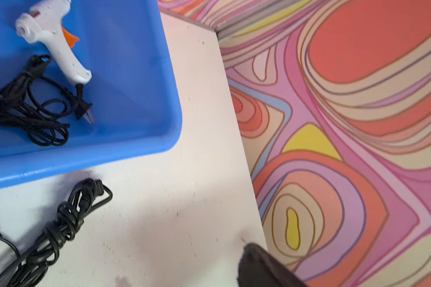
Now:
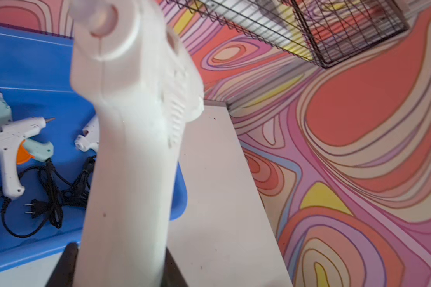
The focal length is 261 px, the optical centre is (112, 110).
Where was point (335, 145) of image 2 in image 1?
[338, 82]
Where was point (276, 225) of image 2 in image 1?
[252, 168]
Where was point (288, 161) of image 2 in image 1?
[278, 100]
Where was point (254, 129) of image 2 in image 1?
[243, 63]
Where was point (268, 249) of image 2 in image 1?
[245, 194]
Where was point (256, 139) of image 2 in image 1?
[244, 74]
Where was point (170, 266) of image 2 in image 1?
on the gripper
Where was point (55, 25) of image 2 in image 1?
out of view
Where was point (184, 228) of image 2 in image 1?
[161, 168]
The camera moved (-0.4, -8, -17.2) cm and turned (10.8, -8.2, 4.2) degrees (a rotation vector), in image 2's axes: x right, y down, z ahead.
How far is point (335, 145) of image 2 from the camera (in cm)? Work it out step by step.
Match in image 1: (338, 82)
Lens distortion: small
With the camera's turn undone = (338, 82) rotated by (-10.8, 8.2, -4.2) degrees = (409, 111)
Parallax in x = 409 - 335 = 74 px
Pixels from centre = 409 - 112 = 297 px
Depth = (focal length * move right - pixels from centre * move ahead) / parallax = (261 * (-0.4) - 297 * (-17.2)) / 74 = (-104.4 - (-5108.4)) / 74 = 5004 / 74 = 67.6 cm
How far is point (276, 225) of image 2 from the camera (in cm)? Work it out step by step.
Match in image 1: (252, 168)
Lens distortion: small, but non-square pixels can throw off triangulation
Depth by eye ~ 78.9 cm
